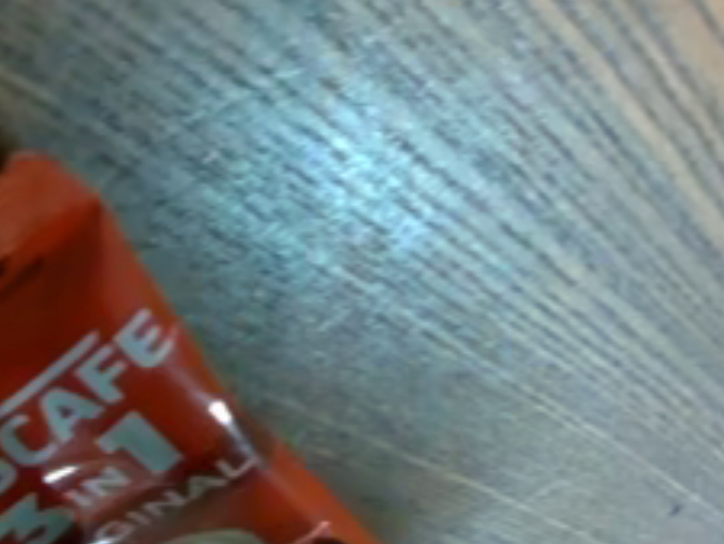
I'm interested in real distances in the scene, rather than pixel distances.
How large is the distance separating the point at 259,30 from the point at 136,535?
0.150ft

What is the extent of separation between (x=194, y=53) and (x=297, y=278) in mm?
29

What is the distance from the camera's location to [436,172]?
0.357ft

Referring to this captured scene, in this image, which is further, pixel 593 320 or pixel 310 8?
pixel 593 320

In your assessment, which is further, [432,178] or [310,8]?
[432,178]

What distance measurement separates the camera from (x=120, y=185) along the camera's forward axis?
8.5 centimetres

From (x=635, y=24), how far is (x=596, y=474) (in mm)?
76

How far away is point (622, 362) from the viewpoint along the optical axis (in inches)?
6.03

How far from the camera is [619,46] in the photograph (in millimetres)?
117

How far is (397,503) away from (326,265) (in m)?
0.044

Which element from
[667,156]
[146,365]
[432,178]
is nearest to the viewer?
[146,365]

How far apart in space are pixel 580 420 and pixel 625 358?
1.1 centimetres

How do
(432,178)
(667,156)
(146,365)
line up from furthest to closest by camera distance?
(667,156), (432,178), (146,365)

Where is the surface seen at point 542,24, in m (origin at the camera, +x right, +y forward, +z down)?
(0.018, 0.108, -0.025)

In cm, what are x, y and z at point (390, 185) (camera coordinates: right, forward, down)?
(0.3, 10.6, -0.9)

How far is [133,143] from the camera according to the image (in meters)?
0.084

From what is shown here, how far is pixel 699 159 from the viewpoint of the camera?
139 mm

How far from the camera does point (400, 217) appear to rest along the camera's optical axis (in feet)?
0.358

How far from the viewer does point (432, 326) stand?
12.2 cm

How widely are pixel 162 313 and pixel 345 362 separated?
0.120 feet

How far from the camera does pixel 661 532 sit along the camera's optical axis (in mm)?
192

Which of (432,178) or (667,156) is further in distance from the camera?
(667,156)

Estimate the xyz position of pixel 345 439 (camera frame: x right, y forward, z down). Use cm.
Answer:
(-0.2, 12.3, 1.9)
